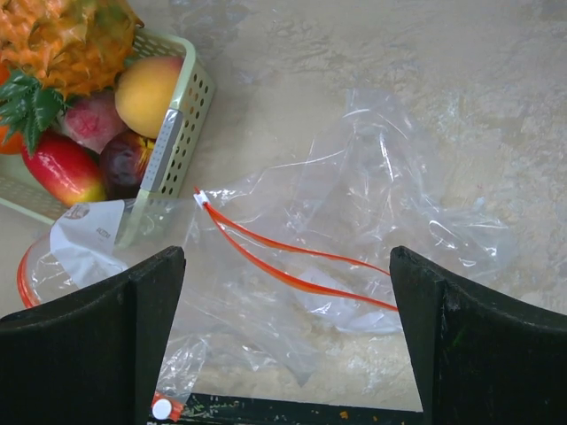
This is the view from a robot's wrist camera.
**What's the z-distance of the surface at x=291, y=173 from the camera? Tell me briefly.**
Around 37.7 cm.

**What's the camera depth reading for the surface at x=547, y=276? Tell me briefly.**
Looks like 32.5 cm.

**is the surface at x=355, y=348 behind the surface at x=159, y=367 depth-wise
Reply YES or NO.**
YES

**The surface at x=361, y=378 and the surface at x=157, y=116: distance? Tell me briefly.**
About 33.3 cm, straight-line.

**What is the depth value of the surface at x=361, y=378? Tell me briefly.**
Estimated at 35.4 cm.

